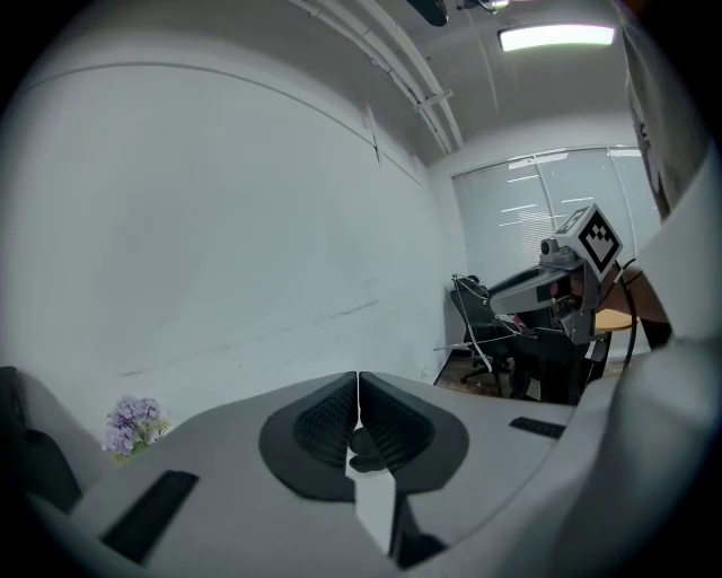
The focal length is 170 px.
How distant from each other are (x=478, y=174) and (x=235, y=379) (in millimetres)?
2543

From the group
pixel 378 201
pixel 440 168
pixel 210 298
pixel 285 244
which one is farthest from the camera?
pixel 440 168

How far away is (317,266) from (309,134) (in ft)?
2.022

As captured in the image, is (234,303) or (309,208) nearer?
(234,303)

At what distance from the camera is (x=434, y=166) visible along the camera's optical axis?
1.758m

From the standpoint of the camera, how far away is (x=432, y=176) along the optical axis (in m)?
1.795

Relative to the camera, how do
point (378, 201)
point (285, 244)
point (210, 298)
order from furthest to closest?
point (378, 201) → point (285, 244) → point (210, 298)

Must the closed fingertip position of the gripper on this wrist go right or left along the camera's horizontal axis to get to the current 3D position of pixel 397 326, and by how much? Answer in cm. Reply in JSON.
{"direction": "right", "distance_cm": 21.4}

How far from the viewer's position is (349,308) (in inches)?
27.66

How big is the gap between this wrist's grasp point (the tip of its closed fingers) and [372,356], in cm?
73.6

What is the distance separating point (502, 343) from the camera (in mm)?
1183

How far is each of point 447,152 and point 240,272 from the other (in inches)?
96.24

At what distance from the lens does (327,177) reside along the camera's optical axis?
66.0 centimetres

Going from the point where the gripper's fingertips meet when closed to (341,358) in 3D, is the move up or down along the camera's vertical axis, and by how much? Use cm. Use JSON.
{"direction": "down", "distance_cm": 22.8}

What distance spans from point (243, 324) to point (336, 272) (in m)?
0.381

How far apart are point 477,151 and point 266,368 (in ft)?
8.645

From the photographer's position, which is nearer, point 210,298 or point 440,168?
point 210,298

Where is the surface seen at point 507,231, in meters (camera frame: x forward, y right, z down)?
(1.402, 1.541, -0.594)

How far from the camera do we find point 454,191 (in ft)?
5.523

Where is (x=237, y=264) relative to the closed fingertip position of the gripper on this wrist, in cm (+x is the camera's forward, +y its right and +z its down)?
(29.4, -34.1, -11.9)

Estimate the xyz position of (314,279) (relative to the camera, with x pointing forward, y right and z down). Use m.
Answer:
(0.590, -0.161, -0.033)

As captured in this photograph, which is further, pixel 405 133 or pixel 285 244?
pixel 405 133

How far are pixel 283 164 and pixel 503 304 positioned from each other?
736 mm

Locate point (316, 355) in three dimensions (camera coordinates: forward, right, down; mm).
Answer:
(572, -154, 237)

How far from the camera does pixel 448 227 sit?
1.769m

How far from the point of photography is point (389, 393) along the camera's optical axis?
0.078 metres

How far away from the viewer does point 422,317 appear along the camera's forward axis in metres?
1.231
